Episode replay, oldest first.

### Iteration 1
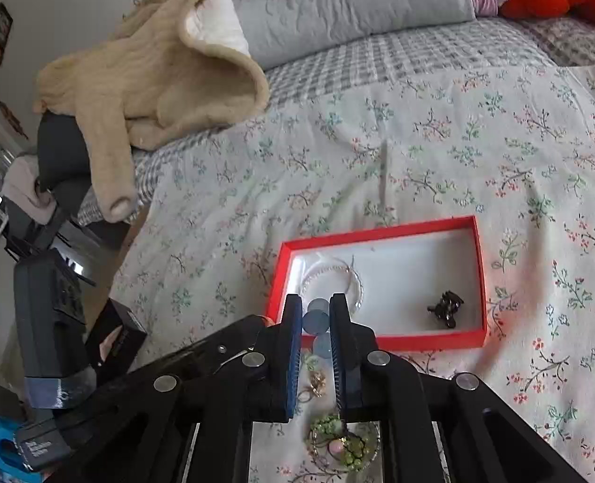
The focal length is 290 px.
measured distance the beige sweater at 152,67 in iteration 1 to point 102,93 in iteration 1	22.6 cm
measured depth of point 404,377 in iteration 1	6.6 cm

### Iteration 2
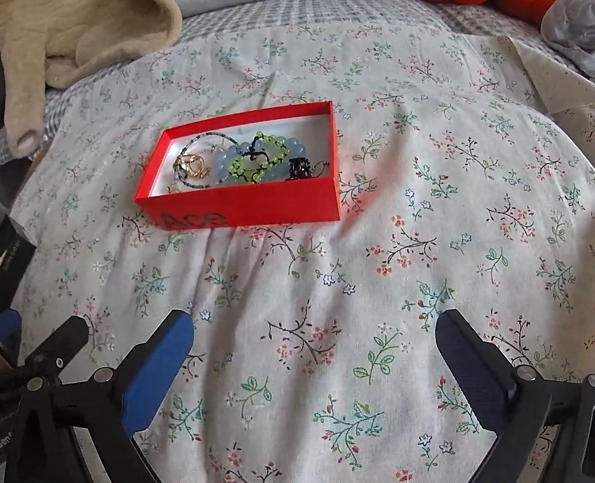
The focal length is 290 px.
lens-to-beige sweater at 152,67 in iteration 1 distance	78.1 cm
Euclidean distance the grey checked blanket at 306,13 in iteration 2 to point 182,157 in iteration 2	42.8 cm
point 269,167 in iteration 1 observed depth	49.5 cm
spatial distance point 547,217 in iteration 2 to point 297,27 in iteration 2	46.3 cm
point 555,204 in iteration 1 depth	20.0 cm
